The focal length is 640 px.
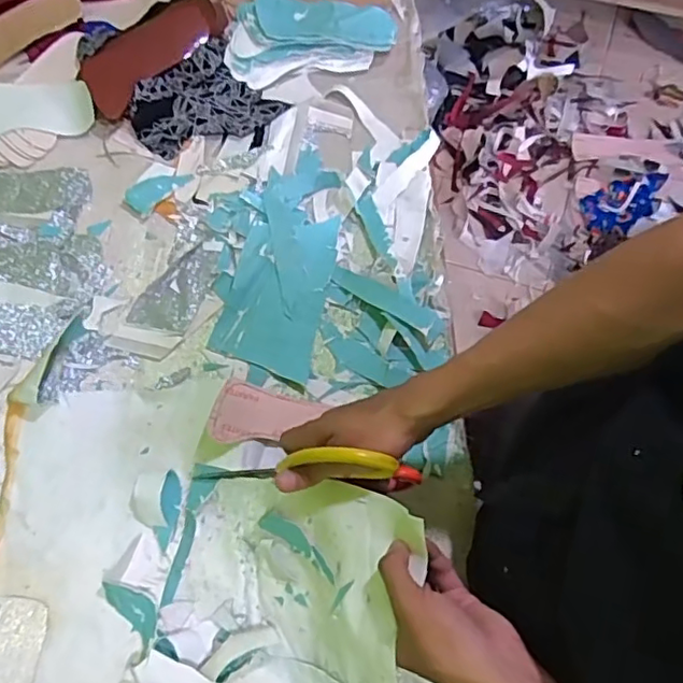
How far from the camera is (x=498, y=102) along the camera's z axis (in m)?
1.685

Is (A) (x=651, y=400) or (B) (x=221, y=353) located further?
(B) (x=221, y=353)

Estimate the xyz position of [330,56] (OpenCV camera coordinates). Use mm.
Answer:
(-14, -339, 775)

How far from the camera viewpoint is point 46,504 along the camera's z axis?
61.3 cm

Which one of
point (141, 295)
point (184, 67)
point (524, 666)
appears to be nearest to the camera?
point (524, 666)

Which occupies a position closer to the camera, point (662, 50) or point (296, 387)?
point (296, 387)

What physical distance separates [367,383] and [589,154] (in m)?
1.288

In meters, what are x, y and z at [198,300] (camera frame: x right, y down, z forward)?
(-0.154, -0.044, 0.682)

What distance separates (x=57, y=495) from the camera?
616mm

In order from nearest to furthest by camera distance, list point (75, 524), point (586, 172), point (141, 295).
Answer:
point (75, 524), point (141, 295), point (586, 172)

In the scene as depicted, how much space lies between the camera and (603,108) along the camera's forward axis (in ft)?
5.589

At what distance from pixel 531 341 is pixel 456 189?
49.13 inches

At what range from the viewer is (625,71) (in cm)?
174.7

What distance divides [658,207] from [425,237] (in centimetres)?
113.3

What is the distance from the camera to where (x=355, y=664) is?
470mm

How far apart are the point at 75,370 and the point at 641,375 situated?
520 millimetres

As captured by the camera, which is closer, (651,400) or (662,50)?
(651,400)

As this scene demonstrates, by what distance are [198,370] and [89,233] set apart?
199mm

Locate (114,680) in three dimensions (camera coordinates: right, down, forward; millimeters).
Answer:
(-204, 304, 553)

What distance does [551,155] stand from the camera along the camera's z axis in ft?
5.492

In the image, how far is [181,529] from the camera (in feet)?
1.961

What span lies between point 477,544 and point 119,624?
336 millimetres

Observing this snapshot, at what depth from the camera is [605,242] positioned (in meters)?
1.581
